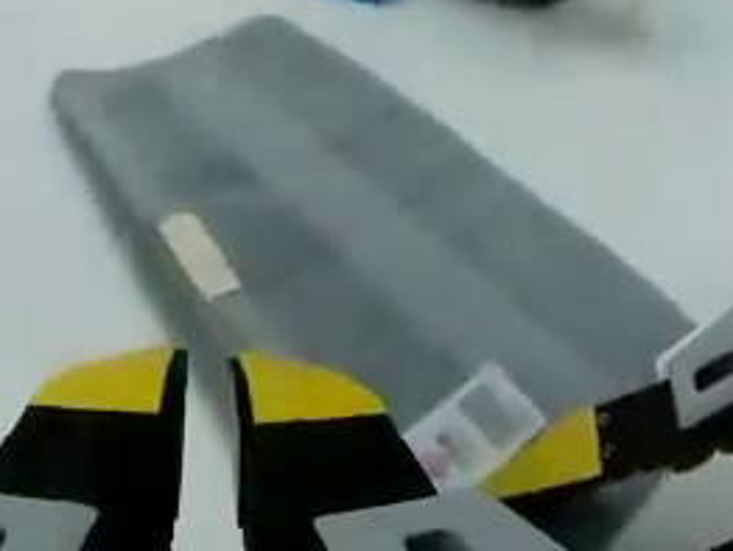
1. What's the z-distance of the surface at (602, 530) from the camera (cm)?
18.2 centimetres
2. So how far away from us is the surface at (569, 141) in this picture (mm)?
393 millimetres
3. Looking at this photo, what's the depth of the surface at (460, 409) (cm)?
20.4 centimetres
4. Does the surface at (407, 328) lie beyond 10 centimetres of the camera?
yes
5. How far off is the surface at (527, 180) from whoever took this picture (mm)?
345 millimetres
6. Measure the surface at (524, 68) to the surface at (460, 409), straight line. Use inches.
14.3 inches
